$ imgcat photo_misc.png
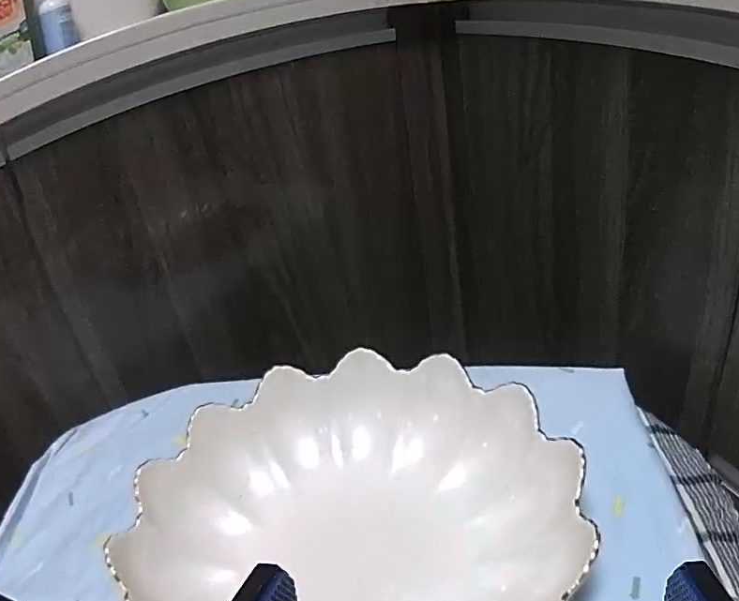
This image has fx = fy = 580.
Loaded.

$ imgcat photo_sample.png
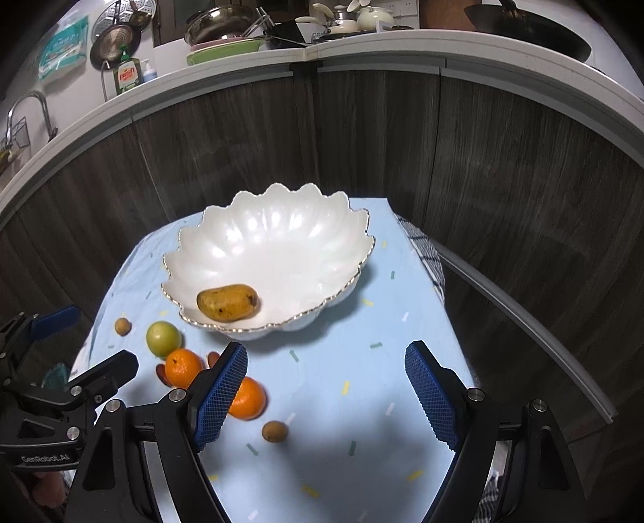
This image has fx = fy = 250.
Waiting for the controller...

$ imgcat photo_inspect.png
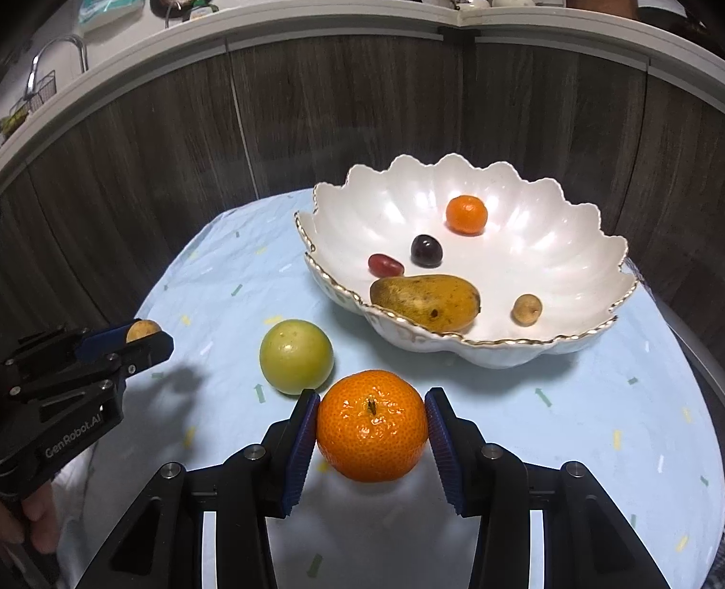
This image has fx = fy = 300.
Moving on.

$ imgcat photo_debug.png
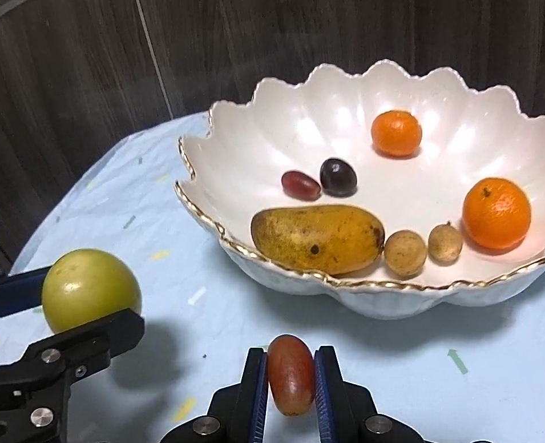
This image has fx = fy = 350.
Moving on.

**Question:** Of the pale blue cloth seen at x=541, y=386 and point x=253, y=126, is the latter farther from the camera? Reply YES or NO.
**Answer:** YES.

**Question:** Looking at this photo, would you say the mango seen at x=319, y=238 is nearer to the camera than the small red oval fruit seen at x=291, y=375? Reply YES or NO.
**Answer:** NO.

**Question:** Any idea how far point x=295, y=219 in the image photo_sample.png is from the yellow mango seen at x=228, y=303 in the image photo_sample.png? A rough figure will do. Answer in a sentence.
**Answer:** A string stretched from point x=295, y=219 in the image photo_sample.png to the yellow mango seen at x=228, y=303 in the image photo_sample.png would measure 192 mm.

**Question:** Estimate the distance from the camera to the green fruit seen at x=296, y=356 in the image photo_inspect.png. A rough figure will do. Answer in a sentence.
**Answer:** In camera coordinates, the green fruit seen at x=296, y=356 in the image photo_inspect.png has a depth of 161 mm.

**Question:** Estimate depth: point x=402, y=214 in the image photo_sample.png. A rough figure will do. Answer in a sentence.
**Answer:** Point x=402, y=214 in the image photo_sample.png sits 487 mm from the camera.

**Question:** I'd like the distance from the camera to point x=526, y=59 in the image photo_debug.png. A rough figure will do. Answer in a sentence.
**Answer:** The camera's distance to point x=526, y=59 in the image photo_debug.png comes out to 335 mm.

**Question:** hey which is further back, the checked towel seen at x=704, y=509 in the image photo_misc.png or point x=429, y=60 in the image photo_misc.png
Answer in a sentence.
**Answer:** For the checked towel seen at x=704, y=509 in the image photo_misc.png versus point x=429, y=60 in the image photo_misc.png, the deeper object is point x=429, y=60 in the image photo_misc.png.

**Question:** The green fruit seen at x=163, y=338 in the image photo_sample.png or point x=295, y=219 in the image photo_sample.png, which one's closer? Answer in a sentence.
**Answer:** Between point x=295, y=219 in the image photo_sample.png and the green fruit seen at x=163, y=338 in the image photo_sample.png, the lens is nearest to the green fruit seen at x=163, y=338 in the image photo_sample.png.

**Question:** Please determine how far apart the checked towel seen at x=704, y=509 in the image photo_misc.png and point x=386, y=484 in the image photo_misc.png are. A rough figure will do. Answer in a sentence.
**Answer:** distance from the checked towel seen at x=704, y=509 in the image photo_misc.png to point x=386, y=484 in the image photo_misc.png is roughly 218 mm

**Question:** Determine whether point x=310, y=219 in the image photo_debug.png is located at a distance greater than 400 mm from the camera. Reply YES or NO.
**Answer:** NO.

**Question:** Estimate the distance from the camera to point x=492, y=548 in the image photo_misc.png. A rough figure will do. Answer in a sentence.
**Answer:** In camera coordinates, point x=492, y=548 in the image photo_misc.png has a depth of 315 mm.

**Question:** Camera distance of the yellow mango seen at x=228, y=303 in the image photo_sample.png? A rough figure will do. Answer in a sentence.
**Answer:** The range from the camera to the yellow mango seen at x=228, y=303 in the image photo_sample.png is 261 mm.

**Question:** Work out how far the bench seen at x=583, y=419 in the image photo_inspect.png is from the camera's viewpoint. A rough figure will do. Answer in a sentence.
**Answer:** The image puts the bench seen at x=583, y=419 in the image photo_inspect.png at a depth of 140 mm.

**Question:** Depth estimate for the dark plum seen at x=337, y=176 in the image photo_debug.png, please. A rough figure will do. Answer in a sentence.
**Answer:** The camera's distance to the dark plum seen at x=337, y=176 in the image photo_debug.png comes out to 250 mm.

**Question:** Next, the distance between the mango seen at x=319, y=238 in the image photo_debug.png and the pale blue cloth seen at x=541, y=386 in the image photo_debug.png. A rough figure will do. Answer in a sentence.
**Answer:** Taking depth into account, the mango seen at x=319, y=238 in the image photo_debug.png and the pale blue cloth seen at x=541, y=386 in the image photo_debug.png are 144 mm apart.

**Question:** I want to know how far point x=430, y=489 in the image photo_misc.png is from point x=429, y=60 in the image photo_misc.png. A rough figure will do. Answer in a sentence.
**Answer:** Point x=430, y=489 in the image photo_misc.png and point x=429, y=60 in the image photo_misc.png are 446 mm apart.

